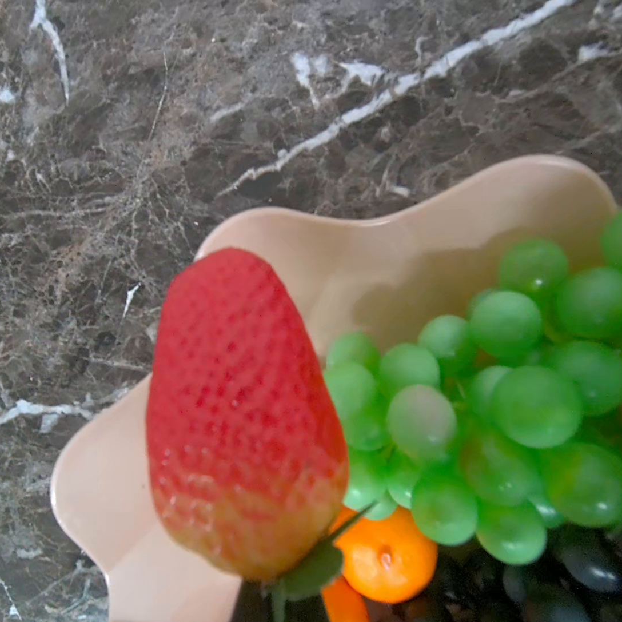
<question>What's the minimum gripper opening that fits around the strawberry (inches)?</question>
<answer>About 1.4 inches, judging by the image.</answer>
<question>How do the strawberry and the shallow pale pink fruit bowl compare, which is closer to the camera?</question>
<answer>Pretty sure it's the strawberry.</answer>
